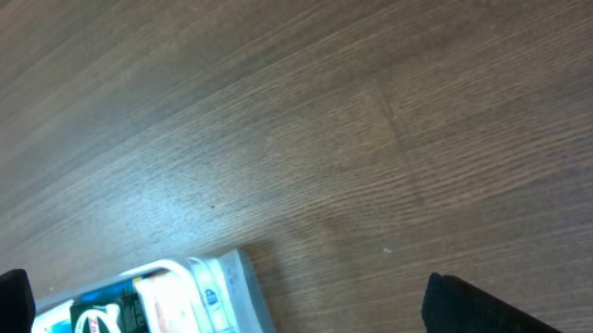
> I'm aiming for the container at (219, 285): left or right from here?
left
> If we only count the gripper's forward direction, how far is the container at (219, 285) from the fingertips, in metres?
0.149
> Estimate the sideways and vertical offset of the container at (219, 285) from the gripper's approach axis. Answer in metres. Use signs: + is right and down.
[-0.015, 0.142]
